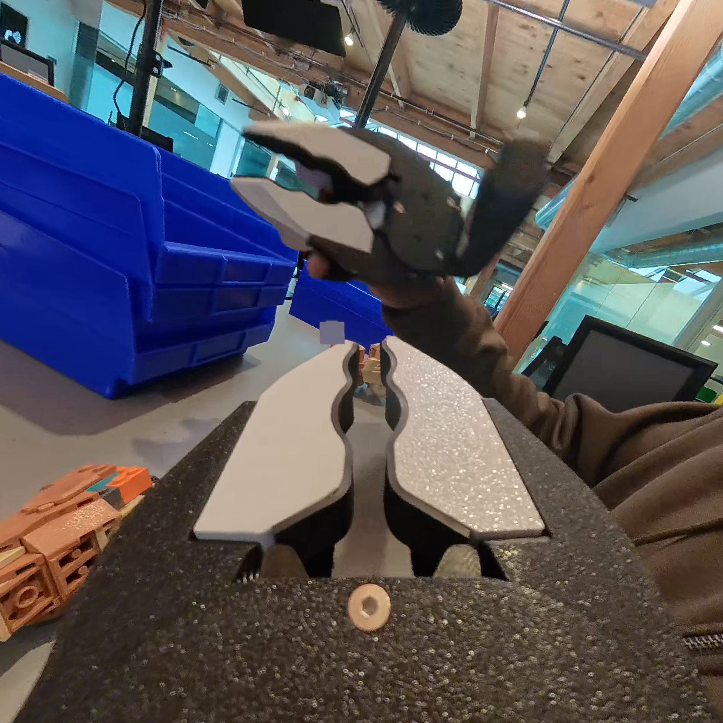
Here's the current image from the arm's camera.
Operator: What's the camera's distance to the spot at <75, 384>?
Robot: Roughly 272 millimetres from the viewpoint.
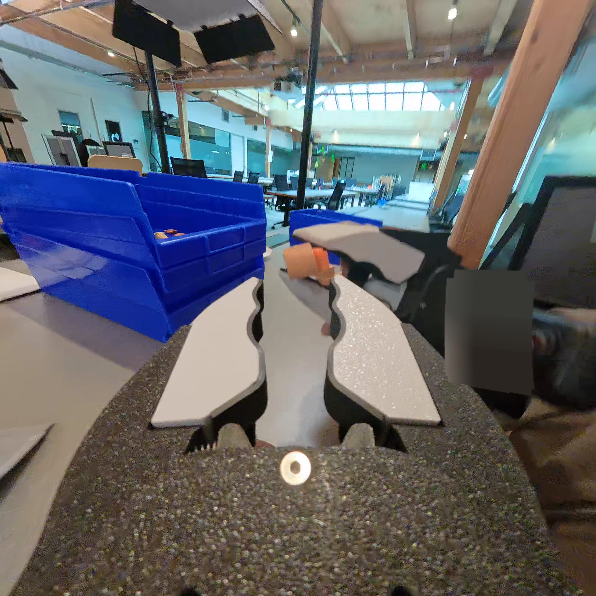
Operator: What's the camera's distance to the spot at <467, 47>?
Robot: Roughly 4156 millimetres from the viewpoint.
